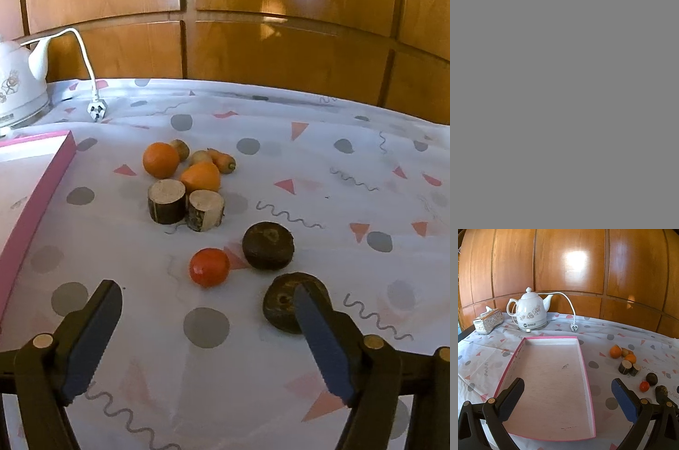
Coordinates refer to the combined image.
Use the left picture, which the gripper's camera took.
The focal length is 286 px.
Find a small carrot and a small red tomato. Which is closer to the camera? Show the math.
Small carrot: at (225, 161), depth ≈ 31.2 cm
Small red tomato: at (210, 266), depth ≈ 19.8 cm
Compare the depths: 19.8 < 31.2
Closer to the camera: small red tomato
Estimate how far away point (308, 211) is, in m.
0.27
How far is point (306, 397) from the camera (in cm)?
13.7
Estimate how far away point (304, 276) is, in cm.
18.8
